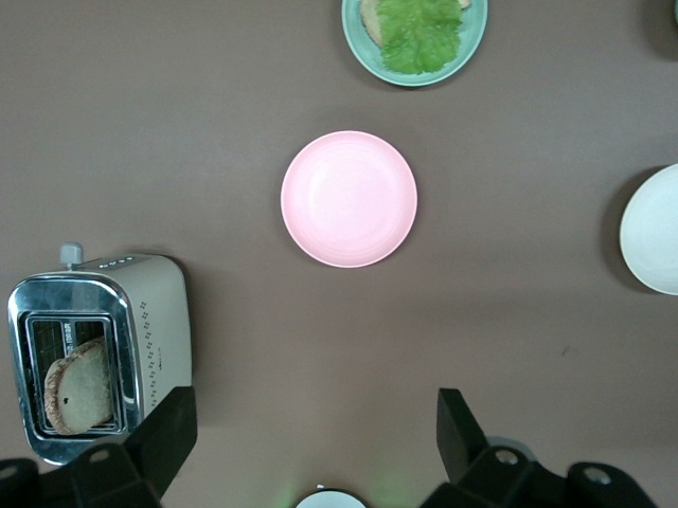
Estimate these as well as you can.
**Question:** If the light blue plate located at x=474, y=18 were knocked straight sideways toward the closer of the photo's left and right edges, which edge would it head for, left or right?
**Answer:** right

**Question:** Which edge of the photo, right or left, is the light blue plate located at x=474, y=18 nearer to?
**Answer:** right

